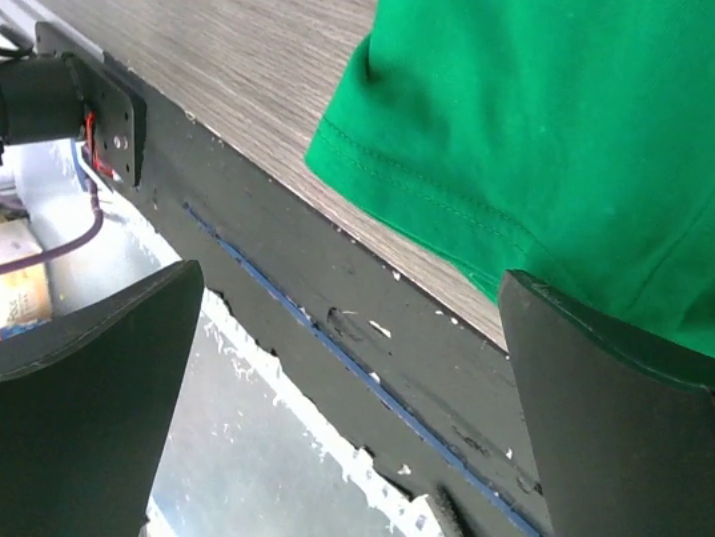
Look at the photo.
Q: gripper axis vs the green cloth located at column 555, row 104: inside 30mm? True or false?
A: false
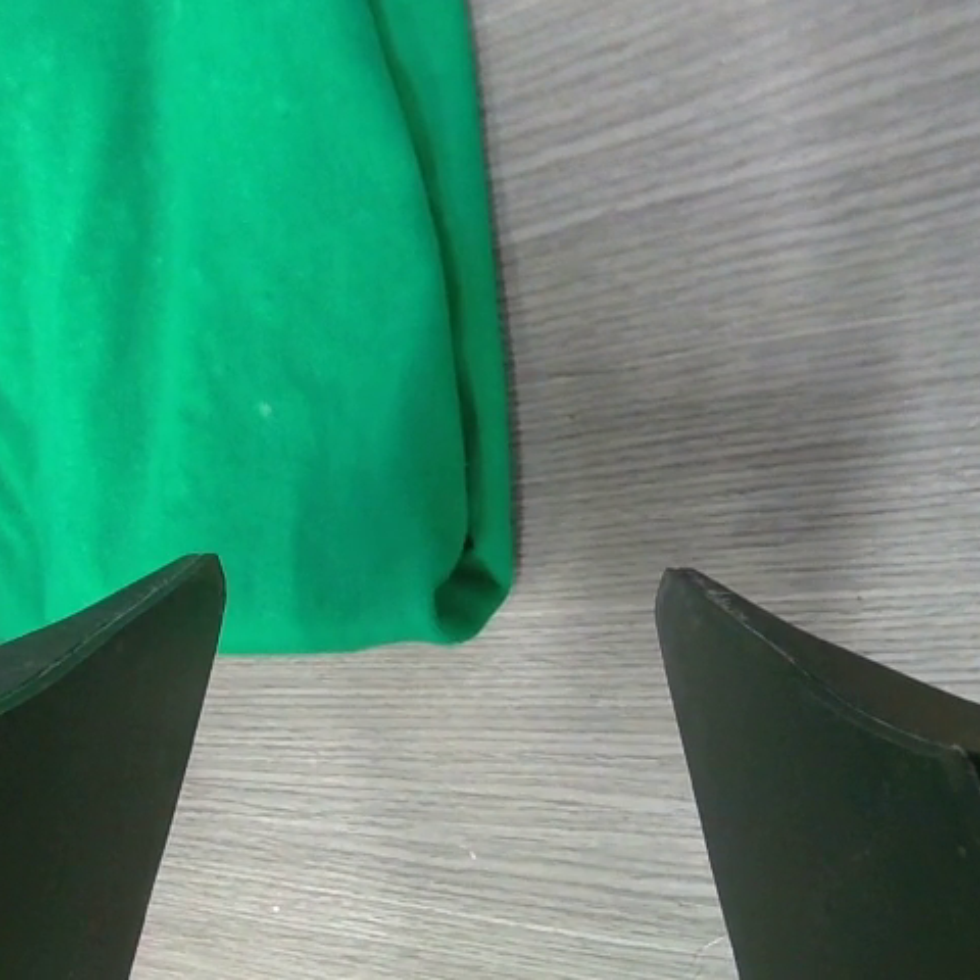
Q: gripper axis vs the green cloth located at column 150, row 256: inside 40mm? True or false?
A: false
